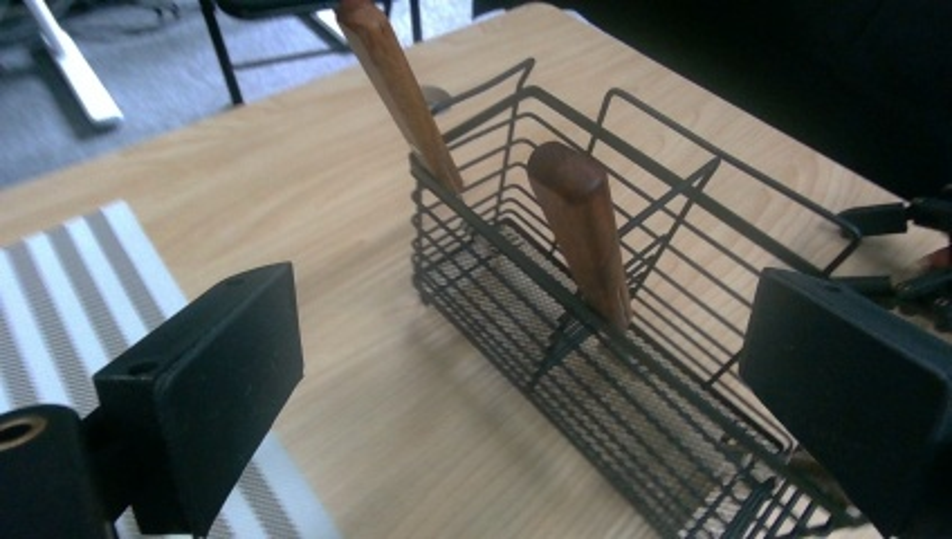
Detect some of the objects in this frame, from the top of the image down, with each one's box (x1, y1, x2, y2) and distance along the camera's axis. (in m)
1. wooden handled utensil: [335, 0, 463, 193]; 0.132 m
2. wooden handled utensil: [528, 141, 631, 332]; 0.097 m
3. striped placemat: [0, 202, 339, 539]; 0.293 m

